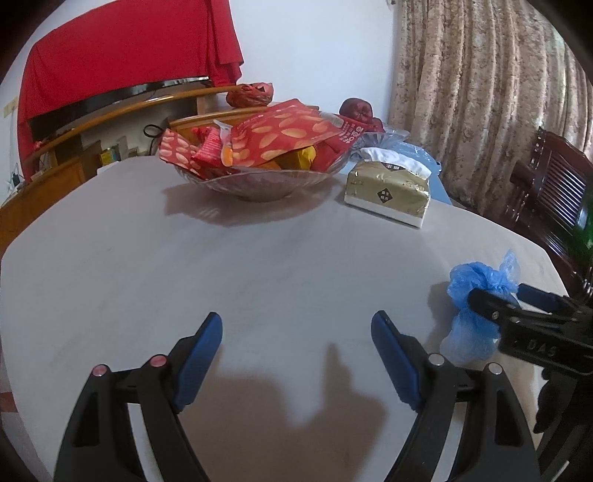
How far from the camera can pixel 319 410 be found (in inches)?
4.67

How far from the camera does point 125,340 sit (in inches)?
5.46

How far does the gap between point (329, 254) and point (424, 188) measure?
0.159 m

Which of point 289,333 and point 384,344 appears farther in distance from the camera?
point 289,333

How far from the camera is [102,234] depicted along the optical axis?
24.8 cm

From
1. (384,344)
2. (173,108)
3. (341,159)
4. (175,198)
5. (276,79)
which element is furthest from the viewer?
(276,79)

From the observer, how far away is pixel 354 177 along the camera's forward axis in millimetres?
286

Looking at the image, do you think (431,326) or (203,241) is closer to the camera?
(431,326)

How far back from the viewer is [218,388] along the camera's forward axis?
0.126m

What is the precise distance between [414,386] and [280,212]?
0.260m

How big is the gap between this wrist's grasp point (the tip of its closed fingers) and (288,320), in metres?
0.046

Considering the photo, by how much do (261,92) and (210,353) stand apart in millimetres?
1240

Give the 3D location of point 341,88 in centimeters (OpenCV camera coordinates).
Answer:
(37.9, -139.6, 154.1)

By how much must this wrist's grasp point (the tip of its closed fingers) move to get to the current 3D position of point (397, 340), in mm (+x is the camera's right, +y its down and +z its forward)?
(43, 3, -45)

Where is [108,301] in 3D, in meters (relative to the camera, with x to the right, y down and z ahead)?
(-0.188, 0.048, 0.165)

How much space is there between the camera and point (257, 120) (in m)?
0.300

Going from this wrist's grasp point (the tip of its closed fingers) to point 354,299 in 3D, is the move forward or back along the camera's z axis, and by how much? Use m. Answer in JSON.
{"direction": "forward", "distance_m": 0.060}

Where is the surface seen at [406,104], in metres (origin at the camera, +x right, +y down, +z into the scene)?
(1.078, -1.446, 1.686)

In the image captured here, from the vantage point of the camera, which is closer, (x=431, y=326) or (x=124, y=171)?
(x=431, y=326)

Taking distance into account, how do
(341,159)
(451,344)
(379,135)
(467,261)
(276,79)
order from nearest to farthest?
1. (451,344)
2. (467,261)
3. (341,159)
4. (379,135)
5. (276,79)

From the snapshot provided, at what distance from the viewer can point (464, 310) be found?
0.461 feet

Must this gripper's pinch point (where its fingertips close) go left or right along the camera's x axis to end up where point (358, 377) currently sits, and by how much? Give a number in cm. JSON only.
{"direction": "right", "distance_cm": 4.3}

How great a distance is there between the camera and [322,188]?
354mm

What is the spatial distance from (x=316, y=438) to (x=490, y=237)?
38.6 cm

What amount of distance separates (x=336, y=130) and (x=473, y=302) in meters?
0.231

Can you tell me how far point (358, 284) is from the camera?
0.204m

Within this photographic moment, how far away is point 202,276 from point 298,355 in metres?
0.117
